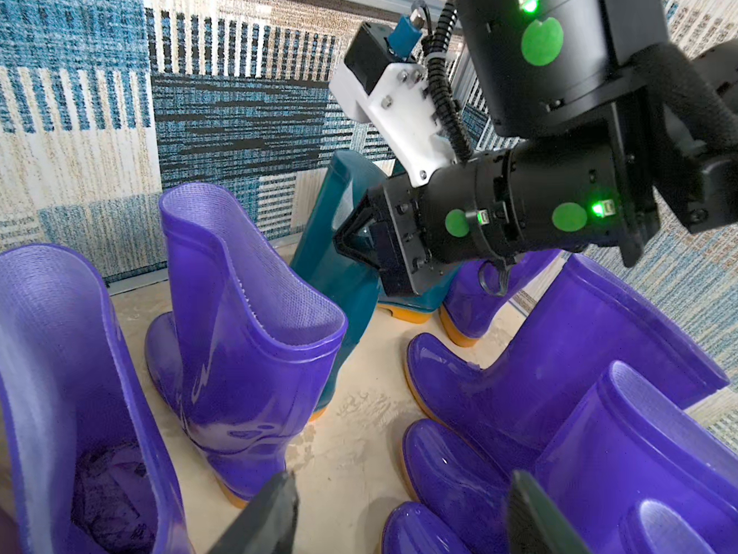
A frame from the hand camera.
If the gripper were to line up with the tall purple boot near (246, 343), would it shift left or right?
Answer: Left.
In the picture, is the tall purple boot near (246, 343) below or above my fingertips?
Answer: Above.
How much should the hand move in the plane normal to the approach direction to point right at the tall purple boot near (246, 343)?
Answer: Left 0.091 m / down 0.039 m.
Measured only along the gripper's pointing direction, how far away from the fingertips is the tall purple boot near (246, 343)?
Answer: 0.113 m.
